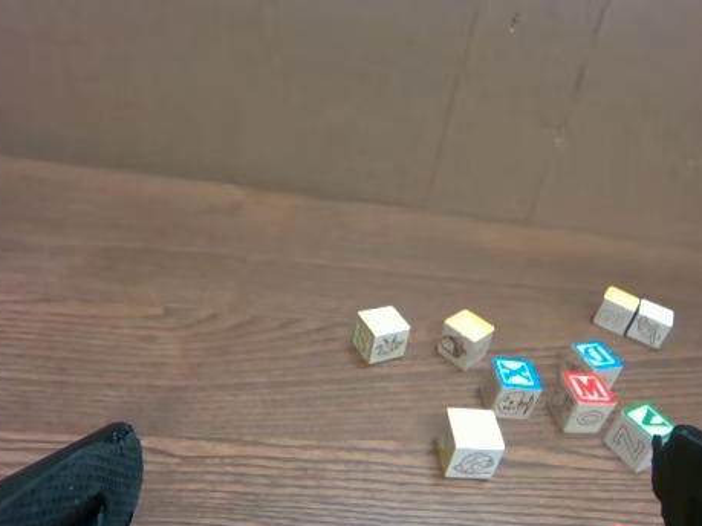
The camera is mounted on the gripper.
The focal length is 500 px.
(1) With a left-right mirroring error, which side of the gripper would the bird block near <510, 384> show up on in the camera image, left or right?
1) right
2) left
Solution: 2)
(2) In the camera image, which side of the bird block near <510, 384>, left or right, is the one nearer the gripper?
1) right
2) left
Solution: 2)
(3) For the pale wooden block near <470, 442> to be kept by the crop, which half of the frame should be trimmed off, left or right?
1) right
2) left
Solution: 2)
